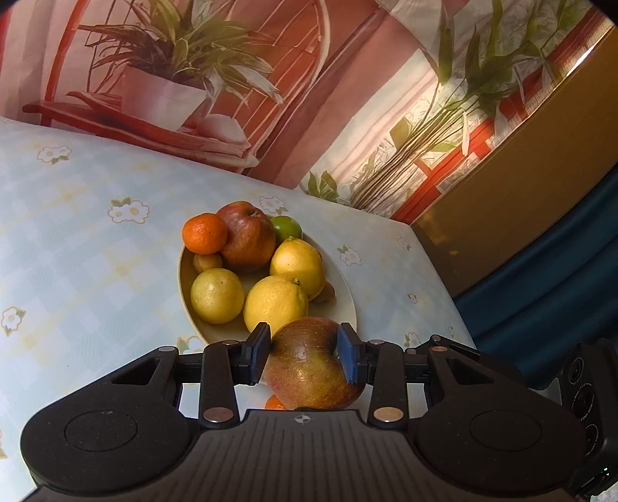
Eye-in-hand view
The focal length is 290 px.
<question>Where in the image do you see the cream plate, and how far from the camera (in metres)?</question>
<answer>345,297, 0.305 m</answer>
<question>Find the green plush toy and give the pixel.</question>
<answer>I don't see the green plush toy anywhere in the frame.</answer>
<question>Where in the image do you see an apple, and how far from the camera (in metres)?</question>
<answer>310,367, 0.124 m</answer>
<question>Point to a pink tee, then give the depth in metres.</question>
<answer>I can't answer that: there isn't a pink tee in the photo.</answer>
<question>Is a mandarin in the frame? (Y/N)</question>
<answer>Y.</answer>
